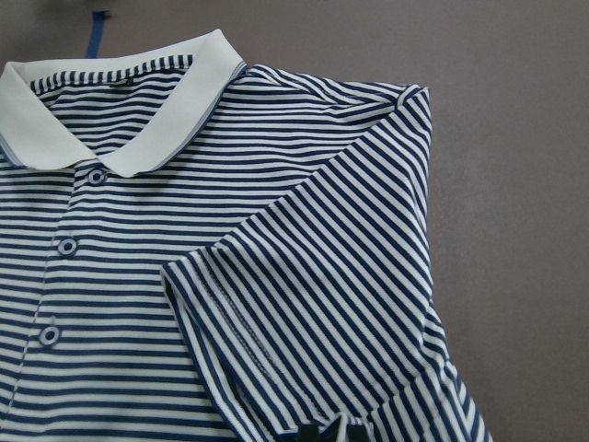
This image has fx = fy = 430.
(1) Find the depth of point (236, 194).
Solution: Around 255 millimeters.
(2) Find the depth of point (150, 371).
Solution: Around 214 millimeters.
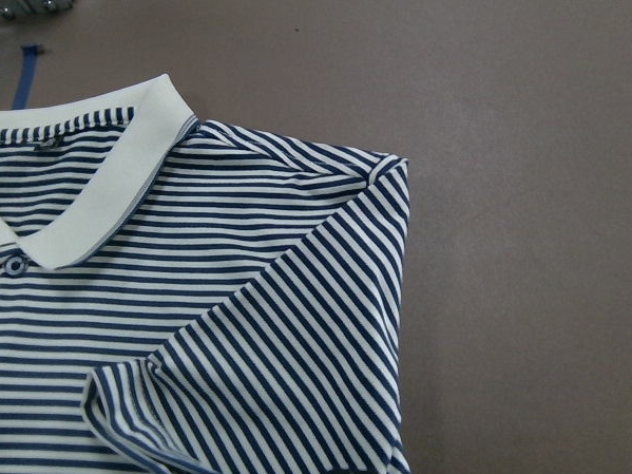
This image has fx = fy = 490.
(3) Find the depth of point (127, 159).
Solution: Around 272 millimeters.
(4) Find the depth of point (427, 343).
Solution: Around 219 millimeters.
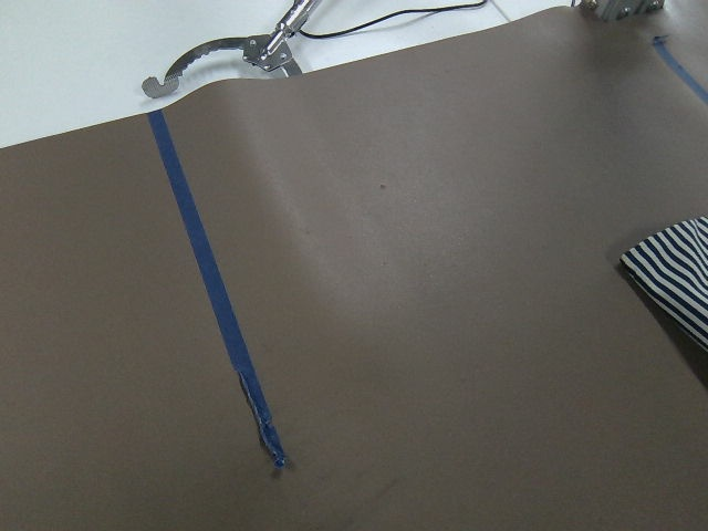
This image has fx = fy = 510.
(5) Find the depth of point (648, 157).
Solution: Around 363 millimeters.
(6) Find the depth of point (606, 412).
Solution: Around 272 millimeters.
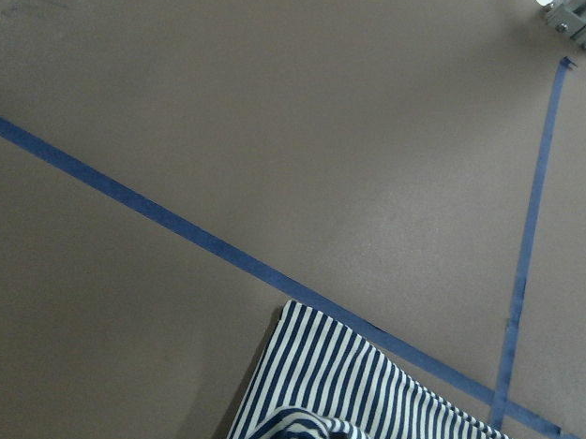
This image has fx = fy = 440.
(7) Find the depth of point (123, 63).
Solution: Around 284 millimeters.
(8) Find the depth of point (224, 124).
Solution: Around 290 millimeters.
